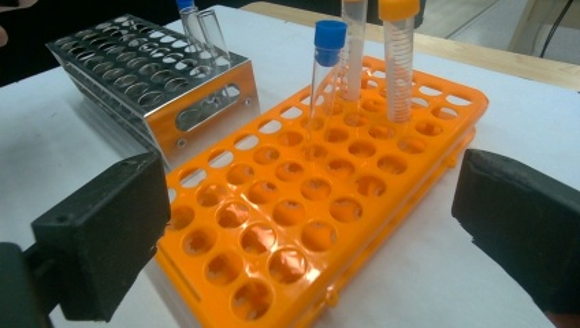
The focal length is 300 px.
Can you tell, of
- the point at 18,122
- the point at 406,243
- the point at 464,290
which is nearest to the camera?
the point at 464,290

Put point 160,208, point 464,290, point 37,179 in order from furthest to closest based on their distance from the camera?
point 37,179 > point 464,290 > point 160,208

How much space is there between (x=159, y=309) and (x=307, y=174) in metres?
0.124

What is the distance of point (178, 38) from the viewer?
29.9cm

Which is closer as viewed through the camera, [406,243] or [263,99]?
[406,243]

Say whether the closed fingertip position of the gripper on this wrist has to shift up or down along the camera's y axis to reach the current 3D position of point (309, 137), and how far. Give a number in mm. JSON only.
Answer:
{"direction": "up", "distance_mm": 25}

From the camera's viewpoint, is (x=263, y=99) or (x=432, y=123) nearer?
(x=432, y=123)

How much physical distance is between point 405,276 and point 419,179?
0.060 meters

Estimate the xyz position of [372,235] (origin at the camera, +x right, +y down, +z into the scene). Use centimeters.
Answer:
(4.4, 3.9, 15.9)

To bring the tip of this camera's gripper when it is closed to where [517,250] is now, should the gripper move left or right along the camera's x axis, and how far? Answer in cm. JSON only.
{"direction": "right", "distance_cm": 4.6}

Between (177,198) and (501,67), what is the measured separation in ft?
1.352

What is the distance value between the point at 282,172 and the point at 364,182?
0.051m

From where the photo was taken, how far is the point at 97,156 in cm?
29.7

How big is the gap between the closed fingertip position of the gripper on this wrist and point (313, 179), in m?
0.070

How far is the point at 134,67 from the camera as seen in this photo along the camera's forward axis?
261 mm

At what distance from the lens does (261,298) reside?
13.8 cm

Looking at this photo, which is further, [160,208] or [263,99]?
[263,99]

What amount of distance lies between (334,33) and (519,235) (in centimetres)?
11.5

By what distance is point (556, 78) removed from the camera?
0.344 meters

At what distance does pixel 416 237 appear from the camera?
0.655ft

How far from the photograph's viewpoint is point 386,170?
0.188 m

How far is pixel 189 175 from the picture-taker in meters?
0.201

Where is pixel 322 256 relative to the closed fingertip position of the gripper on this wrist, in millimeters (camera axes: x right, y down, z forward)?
(7, 39, 33)

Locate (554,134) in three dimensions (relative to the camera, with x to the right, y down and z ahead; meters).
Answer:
(0.227, -0.025, 0.253)

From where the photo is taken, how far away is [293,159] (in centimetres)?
19.5

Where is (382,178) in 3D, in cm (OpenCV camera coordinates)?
(5.5, 0.9, 17.5)

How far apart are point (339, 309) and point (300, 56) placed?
0.331 meters
